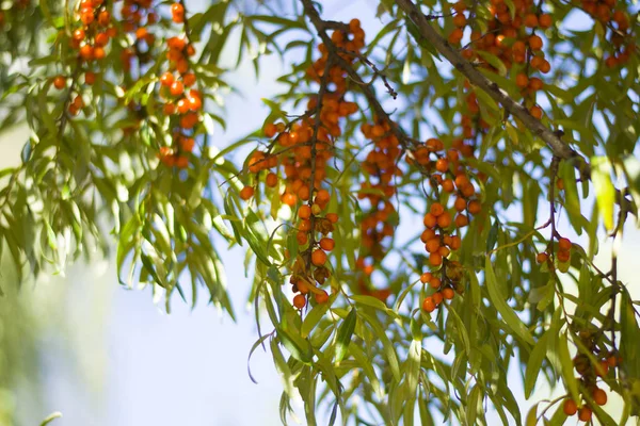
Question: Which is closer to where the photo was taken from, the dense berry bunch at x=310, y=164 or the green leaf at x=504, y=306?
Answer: the green leaf

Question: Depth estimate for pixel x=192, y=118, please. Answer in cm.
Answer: about 72.9 cm

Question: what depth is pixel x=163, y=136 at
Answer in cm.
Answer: about 73.0 cm

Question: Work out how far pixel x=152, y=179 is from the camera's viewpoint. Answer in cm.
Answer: about 69.7 cm

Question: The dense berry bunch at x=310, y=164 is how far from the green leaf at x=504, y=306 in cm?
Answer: about 16.0 cm

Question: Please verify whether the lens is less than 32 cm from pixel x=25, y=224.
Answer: no

